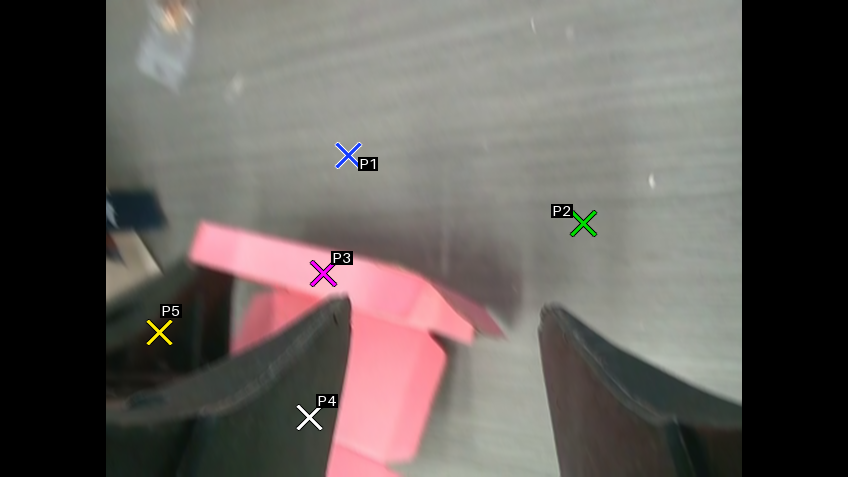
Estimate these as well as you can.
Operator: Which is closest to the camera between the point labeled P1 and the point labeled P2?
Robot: The point labeled P2 is nearer.
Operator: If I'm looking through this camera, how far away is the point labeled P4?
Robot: 4.2 inches from the camera.
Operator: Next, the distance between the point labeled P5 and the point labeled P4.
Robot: About 7.6 inches, straight-line.
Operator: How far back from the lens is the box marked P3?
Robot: About 9.9 inches.
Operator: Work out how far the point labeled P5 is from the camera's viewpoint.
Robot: The point labeled P5 sits about 10.4 inches away.
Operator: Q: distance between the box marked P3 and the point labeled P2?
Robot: Close to 5.4 inches.
